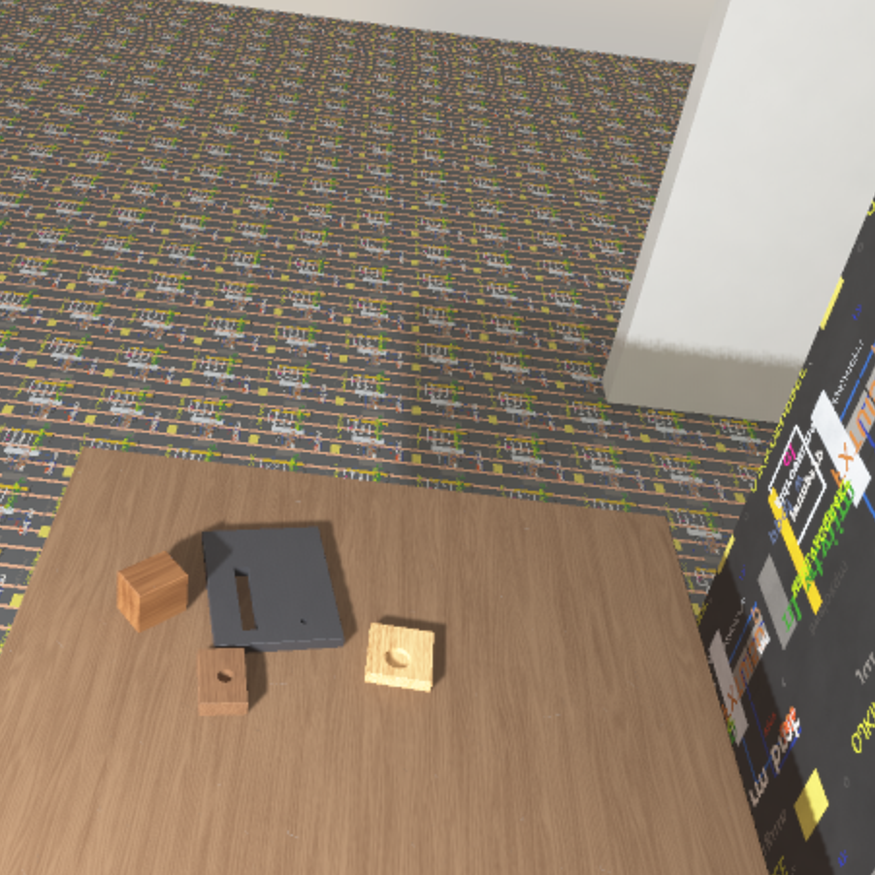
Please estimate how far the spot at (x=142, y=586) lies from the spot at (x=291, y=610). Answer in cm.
14.3 cm.
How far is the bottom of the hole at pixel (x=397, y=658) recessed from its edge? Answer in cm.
0.6 cm.
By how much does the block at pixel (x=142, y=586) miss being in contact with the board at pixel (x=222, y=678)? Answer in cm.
5.5 cm.
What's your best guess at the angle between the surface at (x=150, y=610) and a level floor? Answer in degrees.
90 degrees.
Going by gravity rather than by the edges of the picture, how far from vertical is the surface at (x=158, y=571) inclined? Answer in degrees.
90 degrees.
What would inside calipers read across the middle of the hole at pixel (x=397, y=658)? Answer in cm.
2.4 cm.
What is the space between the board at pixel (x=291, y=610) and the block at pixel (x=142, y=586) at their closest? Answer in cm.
2.1 cm.
